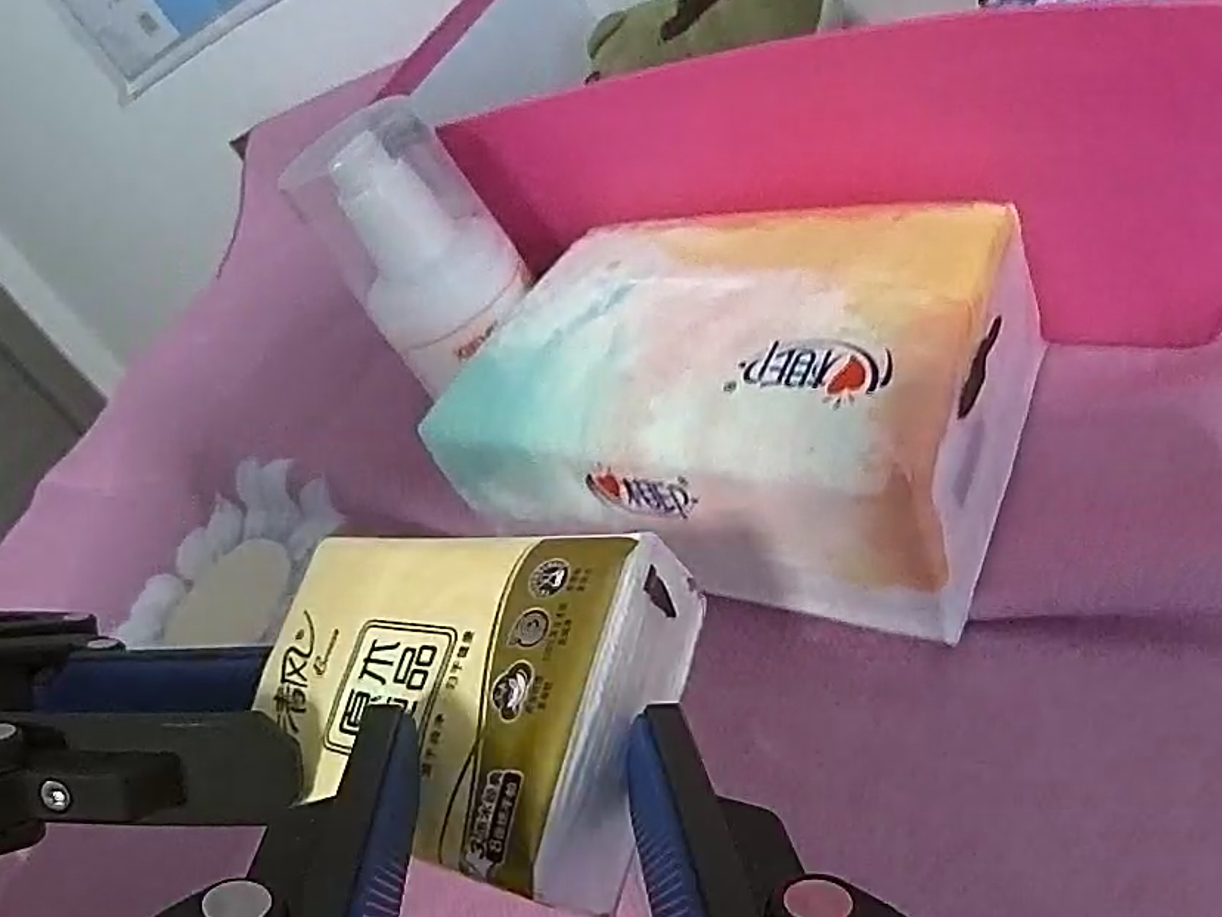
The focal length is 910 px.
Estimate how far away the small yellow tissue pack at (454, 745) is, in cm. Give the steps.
True size: about 4.7 cm
Edges: (423, 861), (511, 537)
Apparent size = sqrt((511 - 423)^2 + (861 - 537)^2) = 336 px
Distance = focal length * true size / apparent size = 910 * 4.7 / 336 = 12.7 cm
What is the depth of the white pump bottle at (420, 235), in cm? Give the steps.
True size: about 4.1 cm
Edges: (349, 285), (477, 196)
Apparent size = sqrt((477 - 349)^2 + (285 - 196)^2) = 156 px
Distance = focal length * true size / apparent size = 910 * 4.1 / 156 = 23.9 cm
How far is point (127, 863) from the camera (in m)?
0.26
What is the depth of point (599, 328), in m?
0.20
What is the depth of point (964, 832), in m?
0.14
